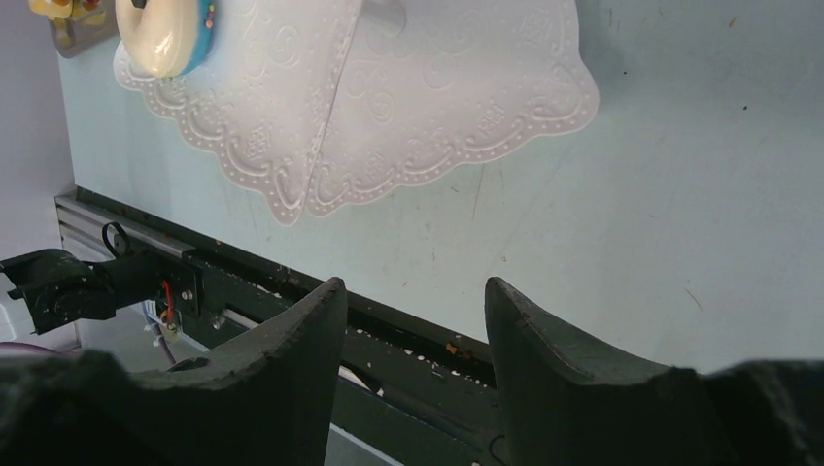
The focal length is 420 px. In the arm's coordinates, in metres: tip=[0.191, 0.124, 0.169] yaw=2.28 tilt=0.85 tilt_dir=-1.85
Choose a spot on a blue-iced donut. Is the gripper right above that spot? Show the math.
Blue-iced donut: pixel (164, 26)
Spot straight below the gripper: (544, 217)
Error right in the picture ≈ -0.148 m
Error up in the picture ≈ 0.109 m
Picture right, in the arm's axes = (cos(yaw), sin(yaw)) = (cos(2.28), sin(2.28)) = (-0.651, 0.759)
Picture up, in the arm's axes = (-sin(yaw), cos(yaw)) = (-0.759, -0.651)
Move = error right · picture right + error up · picture up = -0.148 · (-0.651, 0.759) + 0.109 · (-0.759, -0.651) = (0.014, -0.183) m
Target = tip + move = (0.191, 0.124) + (0.014, -0.183) = (0.205, -0.059) m
Length of the move = √(0.014² + (-0.183)²) = 0.184 m
Lined up (within 0.02 m)? 0.184 ≥ 0.02, so no
